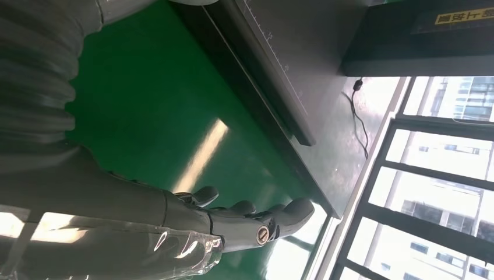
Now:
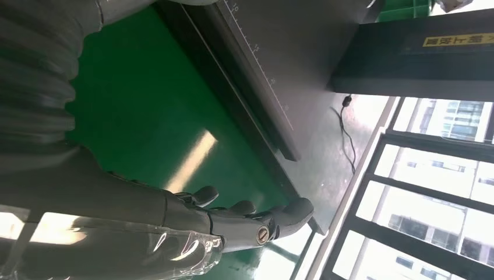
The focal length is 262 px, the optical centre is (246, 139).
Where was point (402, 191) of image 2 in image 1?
[415, 176]
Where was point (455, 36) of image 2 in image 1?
[468, 11]
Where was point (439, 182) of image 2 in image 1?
[453, 165]
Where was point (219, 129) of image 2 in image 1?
[232, 118]
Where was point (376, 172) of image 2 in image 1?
[387, 158]
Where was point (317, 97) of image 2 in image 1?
[329, 82]
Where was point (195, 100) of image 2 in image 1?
[210, 90]
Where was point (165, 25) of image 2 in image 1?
[178, 18]
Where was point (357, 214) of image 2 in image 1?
[370, 200]
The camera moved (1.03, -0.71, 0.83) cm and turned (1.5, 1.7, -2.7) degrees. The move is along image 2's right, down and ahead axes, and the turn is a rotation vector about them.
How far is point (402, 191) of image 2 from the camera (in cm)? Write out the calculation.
Match in image 1: (415, 176)
Lens distortion: small
Without the rotation = (415, 176) rotated by (-1.5, -1.7, 2.7) degrees = (403, 190)
Shift in x = 403 − 402 = 1 px, too small to triangulate
Estimated depth ≈ 160.4 cm
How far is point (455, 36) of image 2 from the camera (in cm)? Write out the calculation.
Match in image 1: (468, 11)
Lens distortion: small
Without the rotation = (468, 11) rotated by (-1.5, -1.7, 2.7) degrees = (458, 32)
Shift in y = 32 − 36 = -4 px, too small to triangulate
Estimated depth ≈ 30.6 cm
